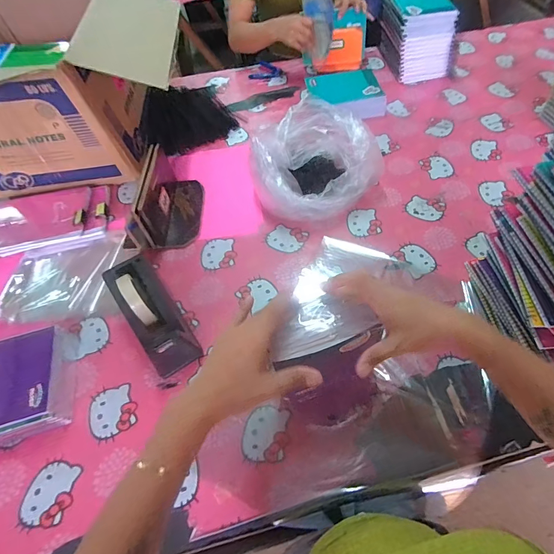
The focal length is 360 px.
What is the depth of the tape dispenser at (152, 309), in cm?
61.8
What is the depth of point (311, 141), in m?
0.752
